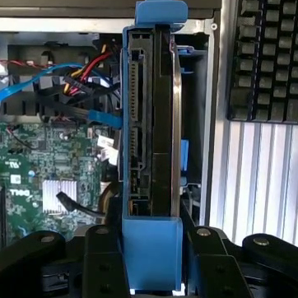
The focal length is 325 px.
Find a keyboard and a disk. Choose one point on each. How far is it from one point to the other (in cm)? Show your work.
Keyboard: at (291, 16), depth ≈ 37.1 cm
Disk: at (151, 123), depth ≈ 11.7 cm
Offset in the image plane ≈ 21.7 cm
Depth offset = 37.1 − 11.7 = 25.4 cm
Total distance = √(offset in the image plane² + depth offset²) = √(21.7² + 25.4²) = 33.4 cm
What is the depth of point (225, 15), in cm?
40.5
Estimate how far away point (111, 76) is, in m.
0.32
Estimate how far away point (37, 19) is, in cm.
25.1
